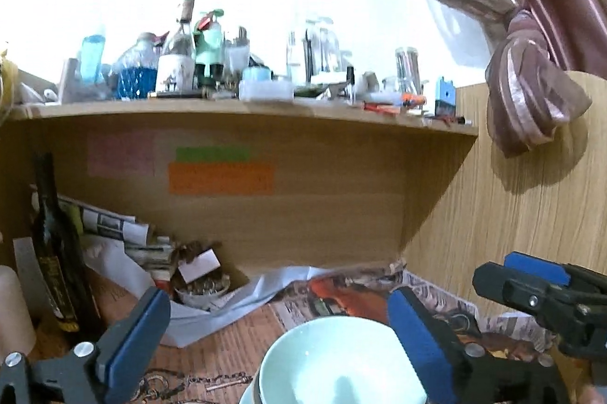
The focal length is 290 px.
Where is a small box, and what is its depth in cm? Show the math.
Location: (201, 264)
Edge pixels: (180, 275), (216, 256)
Apparent span = sqrt((216 - 180)**2 + (275 - 256)**2) = 41 px
Physical span ~ 7.3 cm
Distance = focal length * physical span / apparent span = 290 * 7.3 / 41 = 51.6 cm
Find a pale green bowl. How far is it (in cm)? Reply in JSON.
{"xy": [343, 393], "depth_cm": 23.0}
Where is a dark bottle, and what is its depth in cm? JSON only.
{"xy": [58, 254], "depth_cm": 28.4}
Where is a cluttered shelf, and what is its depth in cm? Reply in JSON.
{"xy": [243, 109], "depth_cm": 32.0}
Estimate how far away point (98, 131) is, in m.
0.467
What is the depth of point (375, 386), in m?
0.230
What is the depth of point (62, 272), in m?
0.286
